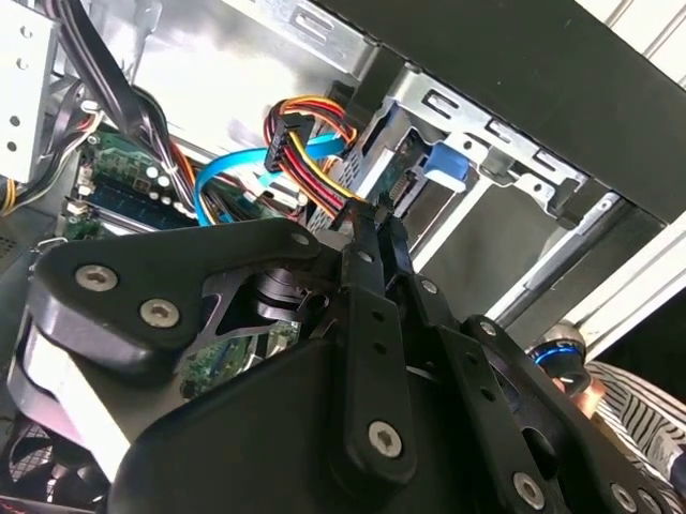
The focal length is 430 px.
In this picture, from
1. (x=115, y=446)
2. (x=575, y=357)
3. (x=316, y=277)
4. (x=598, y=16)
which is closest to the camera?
(x=115, y=446)

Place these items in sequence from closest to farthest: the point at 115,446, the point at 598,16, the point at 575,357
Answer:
the point at 115,446 → the point at 598,16 → the point at 575,357

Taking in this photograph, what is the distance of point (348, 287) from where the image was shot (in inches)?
3.90

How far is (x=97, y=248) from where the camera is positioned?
0.247 feet

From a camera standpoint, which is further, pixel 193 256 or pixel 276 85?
pixel 276 85

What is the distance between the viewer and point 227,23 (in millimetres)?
269

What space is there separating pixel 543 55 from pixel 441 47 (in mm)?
31

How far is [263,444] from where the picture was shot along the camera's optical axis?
2.43 inches

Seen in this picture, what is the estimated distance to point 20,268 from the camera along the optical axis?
30.1 centimetres

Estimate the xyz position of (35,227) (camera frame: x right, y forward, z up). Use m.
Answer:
(-0.231, 0.318, 0.021)

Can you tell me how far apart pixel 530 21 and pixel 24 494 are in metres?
0.407

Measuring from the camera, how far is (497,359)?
0.109 meters

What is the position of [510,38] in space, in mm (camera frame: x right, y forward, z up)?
(49, 121, 62)

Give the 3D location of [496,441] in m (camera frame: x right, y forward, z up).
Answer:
(0.027, 0.073, -0.032)

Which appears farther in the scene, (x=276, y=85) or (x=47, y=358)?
(x=276, y=85)

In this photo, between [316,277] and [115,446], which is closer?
[115,446]

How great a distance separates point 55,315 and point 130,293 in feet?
0.036

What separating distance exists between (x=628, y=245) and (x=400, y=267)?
0.100 m

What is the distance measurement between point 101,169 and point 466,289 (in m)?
0.266

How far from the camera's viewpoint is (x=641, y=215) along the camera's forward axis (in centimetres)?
15.8

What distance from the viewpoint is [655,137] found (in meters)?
0.140

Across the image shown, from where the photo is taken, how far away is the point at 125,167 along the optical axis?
304mm

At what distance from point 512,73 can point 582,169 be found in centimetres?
4.5
